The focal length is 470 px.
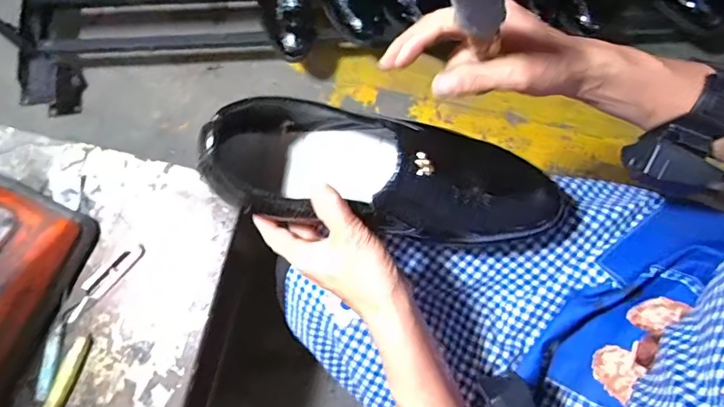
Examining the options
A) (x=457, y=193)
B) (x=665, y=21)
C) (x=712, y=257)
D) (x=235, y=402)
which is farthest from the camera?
(x=665, y=21)

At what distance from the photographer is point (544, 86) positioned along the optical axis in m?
0.317

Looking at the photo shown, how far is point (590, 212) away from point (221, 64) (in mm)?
778

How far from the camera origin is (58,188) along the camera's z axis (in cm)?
48.8

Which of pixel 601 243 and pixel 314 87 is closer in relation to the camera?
pixel 601 243

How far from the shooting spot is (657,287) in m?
0.419

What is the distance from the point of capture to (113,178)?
504mm

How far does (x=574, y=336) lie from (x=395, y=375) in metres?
0.208

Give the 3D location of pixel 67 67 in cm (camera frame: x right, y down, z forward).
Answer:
(-58.6, -27.0, 88.7)

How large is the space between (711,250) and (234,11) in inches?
35.82

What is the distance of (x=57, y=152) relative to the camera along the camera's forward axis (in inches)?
19.73

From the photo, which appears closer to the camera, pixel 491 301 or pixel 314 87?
pixel 491 301

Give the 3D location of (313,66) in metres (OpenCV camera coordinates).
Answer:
(-0.103, -0.289, 0.972)

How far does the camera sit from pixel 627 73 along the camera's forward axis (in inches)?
13.00

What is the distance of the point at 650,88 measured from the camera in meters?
0.338

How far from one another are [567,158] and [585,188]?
0.556 meters

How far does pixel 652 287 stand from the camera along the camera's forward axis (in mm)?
419

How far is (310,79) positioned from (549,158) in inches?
20.34

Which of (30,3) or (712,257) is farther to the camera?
(30,3)

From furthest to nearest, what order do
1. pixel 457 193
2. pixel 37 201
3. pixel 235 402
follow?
1. pixel 235 402
2. pixel 37 201
3. pixel 457 193

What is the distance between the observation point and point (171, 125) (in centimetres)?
94.4

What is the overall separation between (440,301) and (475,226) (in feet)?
0.385

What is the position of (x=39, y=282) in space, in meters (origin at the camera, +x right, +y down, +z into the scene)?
(-0.310, 0.076, 0.435)
